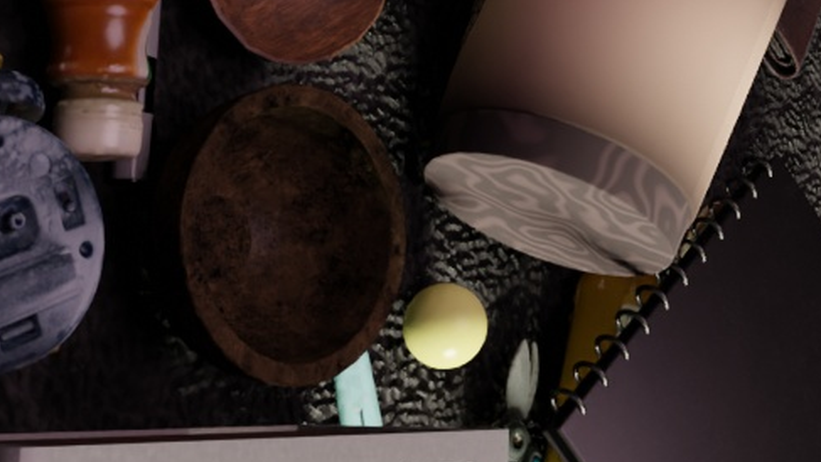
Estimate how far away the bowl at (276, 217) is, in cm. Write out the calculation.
Opposite edges: (276, 84), (276, 387)
Physical span ≈ 12.5 cm
Span in the image = 387 − 84 = 303 px
Focal length ≈ 1550 px
Depth = focal length × physical span / span in the image = 1550 × 12.5 / 303 = 63.9 cm
